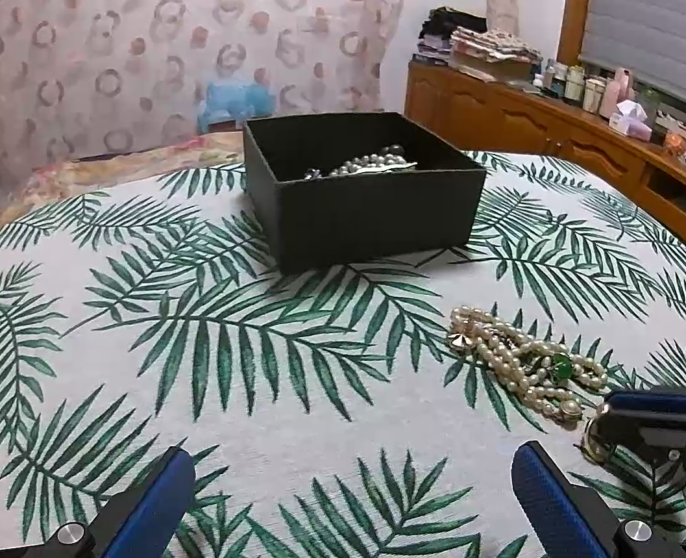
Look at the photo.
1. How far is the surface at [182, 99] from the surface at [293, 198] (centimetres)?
199.4
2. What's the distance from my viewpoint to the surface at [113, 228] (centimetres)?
26.6
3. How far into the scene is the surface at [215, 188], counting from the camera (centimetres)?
31.5
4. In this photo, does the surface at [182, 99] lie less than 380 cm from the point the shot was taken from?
Yes.
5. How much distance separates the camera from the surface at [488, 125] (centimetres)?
163.2
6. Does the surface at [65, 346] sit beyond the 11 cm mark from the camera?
Yes.
